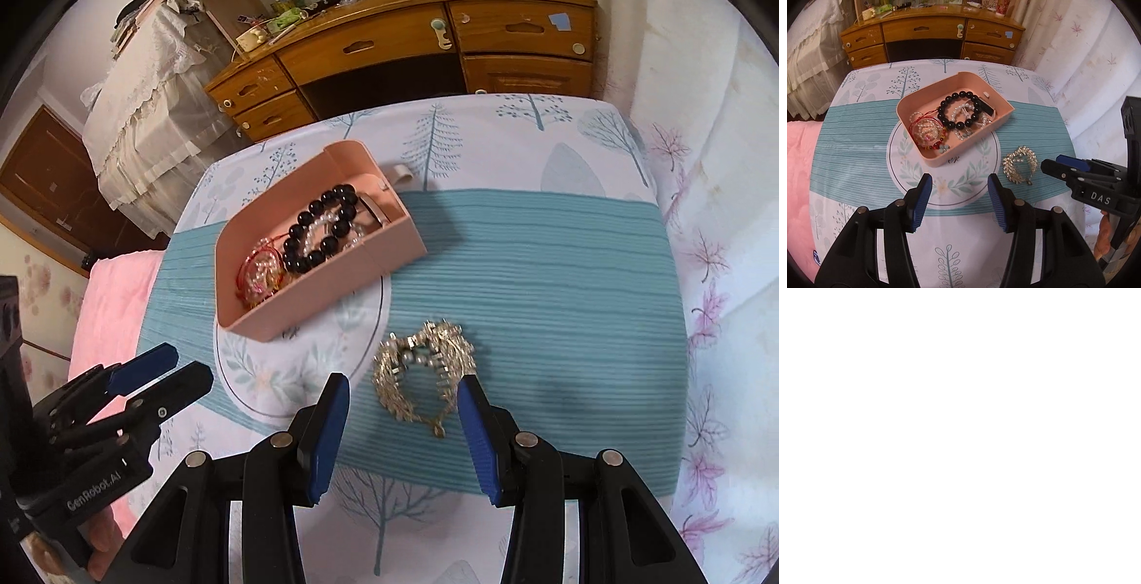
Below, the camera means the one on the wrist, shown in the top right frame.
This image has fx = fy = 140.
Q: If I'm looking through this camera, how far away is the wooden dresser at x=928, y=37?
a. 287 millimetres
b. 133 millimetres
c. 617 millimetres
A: c
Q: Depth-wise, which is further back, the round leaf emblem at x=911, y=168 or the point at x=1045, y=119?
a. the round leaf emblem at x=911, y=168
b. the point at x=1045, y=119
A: b
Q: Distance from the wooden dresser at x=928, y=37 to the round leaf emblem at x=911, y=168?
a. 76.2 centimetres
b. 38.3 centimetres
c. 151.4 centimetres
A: a
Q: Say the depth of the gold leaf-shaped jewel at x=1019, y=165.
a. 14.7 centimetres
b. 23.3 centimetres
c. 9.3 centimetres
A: b
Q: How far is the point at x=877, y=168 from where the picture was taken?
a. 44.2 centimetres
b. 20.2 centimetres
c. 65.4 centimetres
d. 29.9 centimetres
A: b
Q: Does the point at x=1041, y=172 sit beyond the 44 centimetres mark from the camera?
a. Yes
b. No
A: b
